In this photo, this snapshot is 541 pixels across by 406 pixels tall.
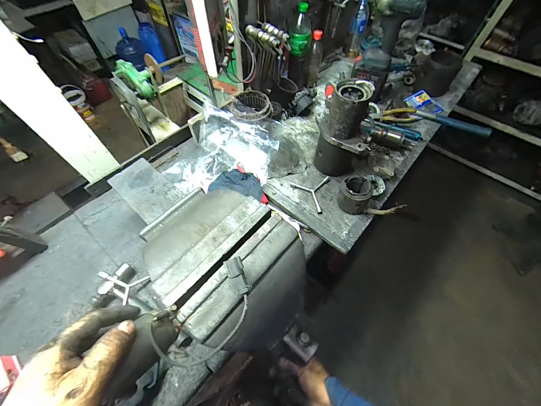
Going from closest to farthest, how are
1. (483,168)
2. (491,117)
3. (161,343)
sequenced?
(161,343) < (491,117) < (483,168)

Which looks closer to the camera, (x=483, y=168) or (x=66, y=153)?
(x=66, y=153)

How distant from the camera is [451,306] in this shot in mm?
1385

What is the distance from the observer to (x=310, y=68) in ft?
2.88

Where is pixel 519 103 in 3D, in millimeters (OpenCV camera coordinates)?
(1445, -577, 1345)

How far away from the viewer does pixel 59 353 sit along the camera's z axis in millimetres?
201

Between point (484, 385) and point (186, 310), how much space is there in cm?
171.4

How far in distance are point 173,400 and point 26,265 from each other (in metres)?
0.50

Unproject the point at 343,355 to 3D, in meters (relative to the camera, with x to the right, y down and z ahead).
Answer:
(0.389, 0.807, 1.227)

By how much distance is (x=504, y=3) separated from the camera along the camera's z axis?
1167 mm

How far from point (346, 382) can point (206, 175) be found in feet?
4.12

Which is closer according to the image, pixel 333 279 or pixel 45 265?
pixel 45 265

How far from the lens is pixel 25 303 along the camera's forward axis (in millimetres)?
551

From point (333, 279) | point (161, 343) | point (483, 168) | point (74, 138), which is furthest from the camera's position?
point (483, 168)

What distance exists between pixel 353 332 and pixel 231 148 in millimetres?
1162

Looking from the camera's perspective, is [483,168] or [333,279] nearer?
[333,279]

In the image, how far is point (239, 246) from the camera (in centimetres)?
33.7

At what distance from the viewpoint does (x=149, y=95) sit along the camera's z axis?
826mm

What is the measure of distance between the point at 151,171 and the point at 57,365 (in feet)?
1.46

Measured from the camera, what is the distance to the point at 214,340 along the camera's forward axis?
0.29 m

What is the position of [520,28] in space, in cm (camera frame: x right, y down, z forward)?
(125.4, -87.4, 116.1)

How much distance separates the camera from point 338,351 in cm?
124.0

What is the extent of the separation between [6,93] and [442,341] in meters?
1.99
